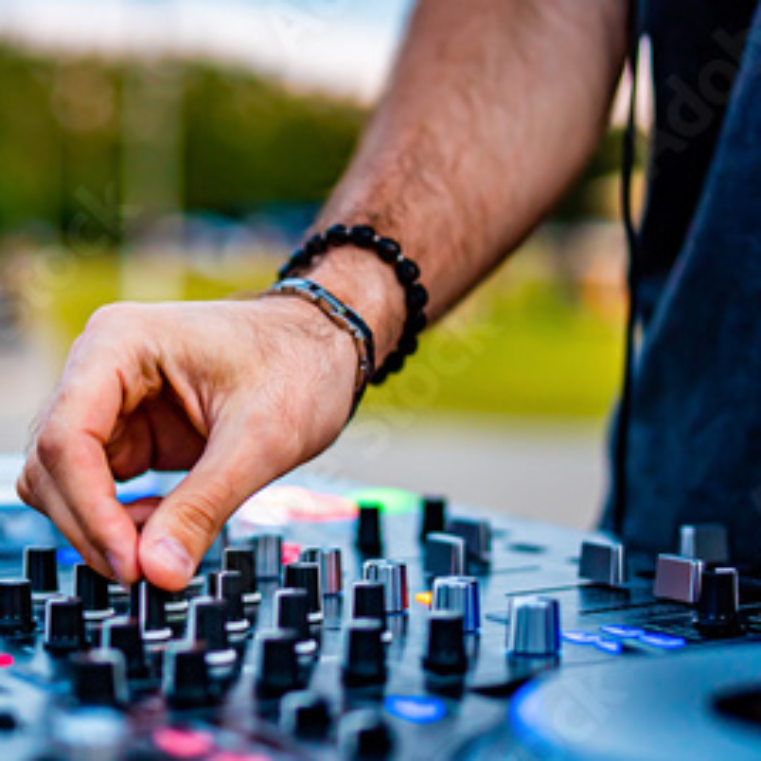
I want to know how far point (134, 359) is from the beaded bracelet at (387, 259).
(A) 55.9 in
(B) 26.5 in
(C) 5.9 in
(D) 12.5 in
(C) 5.9 in
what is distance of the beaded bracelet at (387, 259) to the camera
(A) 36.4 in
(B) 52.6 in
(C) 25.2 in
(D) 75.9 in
(A) 36.4 in
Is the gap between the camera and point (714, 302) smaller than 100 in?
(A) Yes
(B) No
(A) Yes
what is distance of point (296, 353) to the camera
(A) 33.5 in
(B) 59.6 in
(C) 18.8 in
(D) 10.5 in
(A) 33.5 in
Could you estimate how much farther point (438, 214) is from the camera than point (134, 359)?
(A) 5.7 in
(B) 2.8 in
(A) 5.7 in
